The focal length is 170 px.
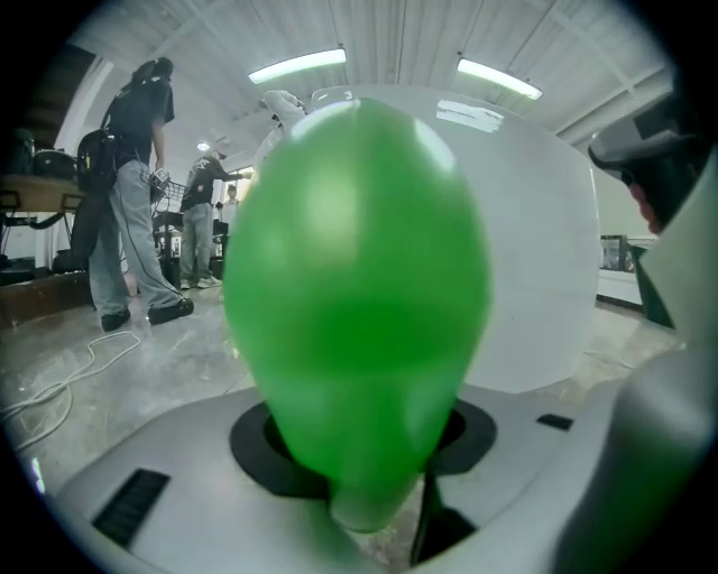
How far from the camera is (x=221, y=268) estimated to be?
7.632 ft

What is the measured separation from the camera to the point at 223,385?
11.02 inches

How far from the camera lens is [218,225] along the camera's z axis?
204.8 cm

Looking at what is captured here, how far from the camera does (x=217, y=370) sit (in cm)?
32.1

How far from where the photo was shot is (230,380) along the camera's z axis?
29.8 centimetres
